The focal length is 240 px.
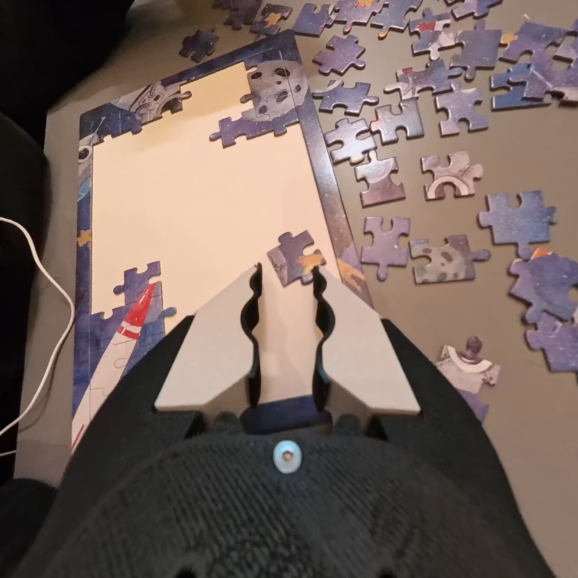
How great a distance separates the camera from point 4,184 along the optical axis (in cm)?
19.4

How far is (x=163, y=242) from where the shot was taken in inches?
7.31

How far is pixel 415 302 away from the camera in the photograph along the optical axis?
5.56 inches

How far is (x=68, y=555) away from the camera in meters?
0.04

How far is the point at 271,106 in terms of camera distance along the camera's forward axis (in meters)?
0.19

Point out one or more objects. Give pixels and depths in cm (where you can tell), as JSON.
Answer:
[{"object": "white cable", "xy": [51, 279]}, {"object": "puzzle tray", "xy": [200, 194], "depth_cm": 18.9}]

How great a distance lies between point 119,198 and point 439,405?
0.835ft

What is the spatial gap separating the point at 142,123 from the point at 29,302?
18.1 centimetres

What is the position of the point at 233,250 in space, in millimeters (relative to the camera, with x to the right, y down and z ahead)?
(-39, -27, 172)

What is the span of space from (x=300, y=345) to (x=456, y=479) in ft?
0.34

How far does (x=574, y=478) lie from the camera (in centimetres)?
11.1

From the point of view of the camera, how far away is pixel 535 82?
152mm

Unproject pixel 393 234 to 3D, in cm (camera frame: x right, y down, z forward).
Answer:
(6.5, -3.4, 15.1)

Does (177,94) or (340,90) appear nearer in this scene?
(340,90)

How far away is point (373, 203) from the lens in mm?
159

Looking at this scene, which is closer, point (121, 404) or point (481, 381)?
point (121, 404)

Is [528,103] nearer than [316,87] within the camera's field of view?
Yes

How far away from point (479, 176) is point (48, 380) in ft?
1.07
